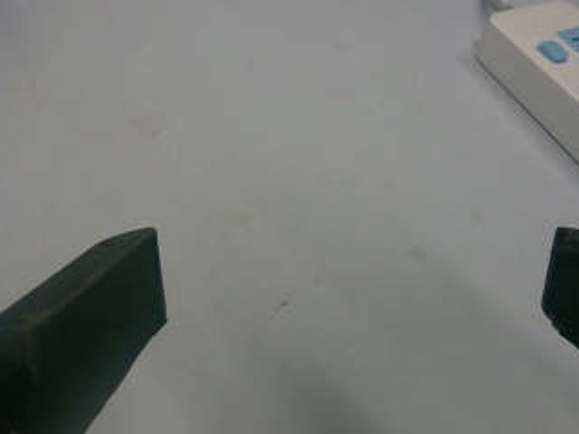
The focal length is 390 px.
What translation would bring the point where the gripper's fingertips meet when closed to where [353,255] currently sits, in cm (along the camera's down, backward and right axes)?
(1.2, -7.6, 1.4)

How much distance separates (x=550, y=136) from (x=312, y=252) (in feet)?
0.556

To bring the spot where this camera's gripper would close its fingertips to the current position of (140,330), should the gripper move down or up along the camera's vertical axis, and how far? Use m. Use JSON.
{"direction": "down", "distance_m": 0.017}

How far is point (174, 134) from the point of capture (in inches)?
9.19

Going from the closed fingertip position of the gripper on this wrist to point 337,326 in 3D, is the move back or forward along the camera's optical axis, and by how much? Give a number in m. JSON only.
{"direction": "forward", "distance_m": 0.057}

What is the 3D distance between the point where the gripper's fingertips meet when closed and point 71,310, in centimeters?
7.0

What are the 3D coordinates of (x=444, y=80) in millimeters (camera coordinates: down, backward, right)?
(-93, -260, 106)

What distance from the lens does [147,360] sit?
163 mm

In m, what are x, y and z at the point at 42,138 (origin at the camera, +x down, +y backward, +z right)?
(-0.045, -0.233, -0.140)

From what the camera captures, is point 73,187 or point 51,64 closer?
point 73,187

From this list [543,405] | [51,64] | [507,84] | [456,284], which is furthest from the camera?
[51,64]

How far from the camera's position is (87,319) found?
0.226ft

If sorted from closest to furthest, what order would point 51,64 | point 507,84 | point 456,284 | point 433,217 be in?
point 456,284 < point 433,217 < point 507,84 < point 51,64

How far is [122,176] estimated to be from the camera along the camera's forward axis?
0.217 metres

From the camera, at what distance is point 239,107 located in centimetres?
24.6

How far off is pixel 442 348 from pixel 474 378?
1.7cm

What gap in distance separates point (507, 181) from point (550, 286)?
5.80 inches

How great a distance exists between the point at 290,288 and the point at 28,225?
0.132 metres

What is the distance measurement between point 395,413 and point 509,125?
18.6 cm

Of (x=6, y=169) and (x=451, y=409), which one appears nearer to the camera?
(x=451, y=409)

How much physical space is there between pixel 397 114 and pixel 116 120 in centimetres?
17.0

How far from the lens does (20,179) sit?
216mm

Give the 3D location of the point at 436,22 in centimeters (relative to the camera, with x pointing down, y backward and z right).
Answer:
(-15.2, -29.8, 11.5)

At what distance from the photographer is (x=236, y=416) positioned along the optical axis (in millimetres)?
150

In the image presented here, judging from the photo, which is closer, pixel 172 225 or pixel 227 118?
pixel 172 225

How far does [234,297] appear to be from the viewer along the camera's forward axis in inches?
6.98

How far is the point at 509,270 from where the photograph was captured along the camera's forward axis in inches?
7.15
